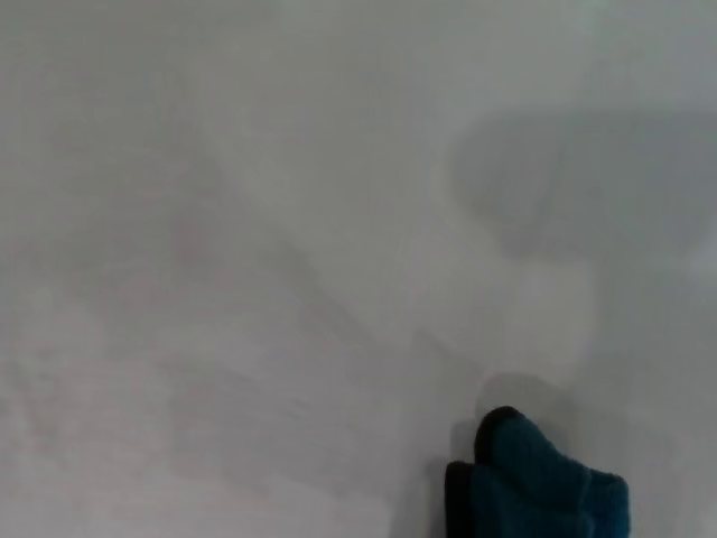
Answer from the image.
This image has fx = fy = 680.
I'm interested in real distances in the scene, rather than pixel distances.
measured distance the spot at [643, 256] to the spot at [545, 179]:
5 cm
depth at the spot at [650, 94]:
26 cm
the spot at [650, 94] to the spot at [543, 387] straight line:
12 cm
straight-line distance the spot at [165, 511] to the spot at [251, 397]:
4 cm
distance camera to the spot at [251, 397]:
23 cm
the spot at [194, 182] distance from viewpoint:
24 cm
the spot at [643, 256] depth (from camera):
25 cm
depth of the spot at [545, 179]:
25 cm
